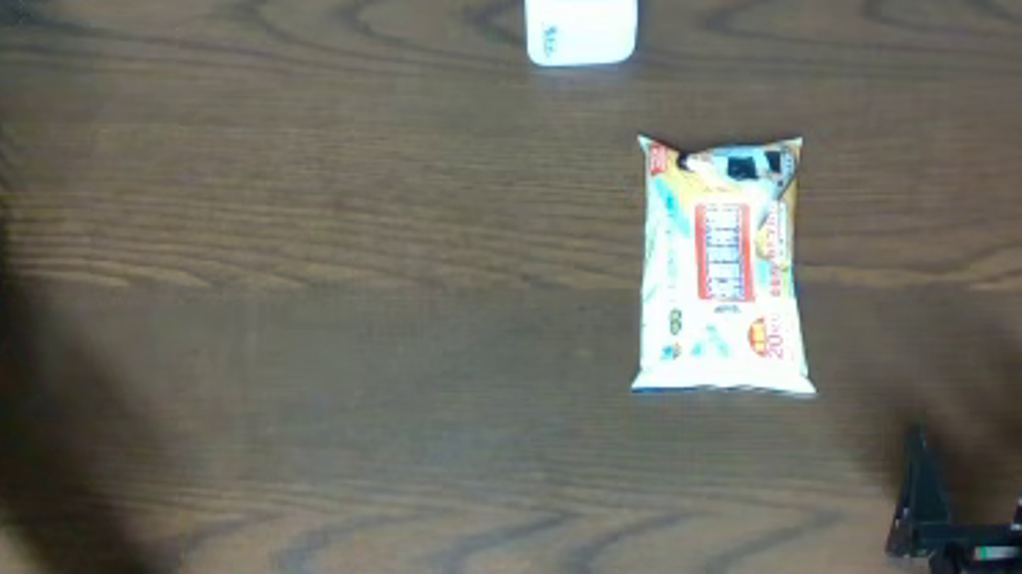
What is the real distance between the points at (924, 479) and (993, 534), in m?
0.049
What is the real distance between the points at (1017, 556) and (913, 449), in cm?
9.2
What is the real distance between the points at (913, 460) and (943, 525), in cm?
6.6
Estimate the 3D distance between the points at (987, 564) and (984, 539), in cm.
1.4
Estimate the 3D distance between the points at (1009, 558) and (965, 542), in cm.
2.5
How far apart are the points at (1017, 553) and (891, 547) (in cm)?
7.7
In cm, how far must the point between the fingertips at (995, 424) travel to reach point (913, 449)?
5.5
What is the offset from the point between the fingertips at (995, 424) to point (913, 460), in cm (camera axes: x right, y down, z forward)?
-5.1, 2.1, -0.4
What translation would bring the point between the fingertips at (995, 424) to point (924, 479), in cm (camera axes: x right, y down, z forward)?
-5.6, 3.0, -3.9
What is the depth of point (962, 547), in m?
0.695
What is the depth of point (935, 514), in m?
0.704
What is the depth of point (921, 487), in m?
0.719
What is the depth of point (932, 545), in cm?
71.6
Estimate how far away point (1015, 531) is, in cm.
69.8
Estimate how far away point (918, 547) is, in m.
0.719
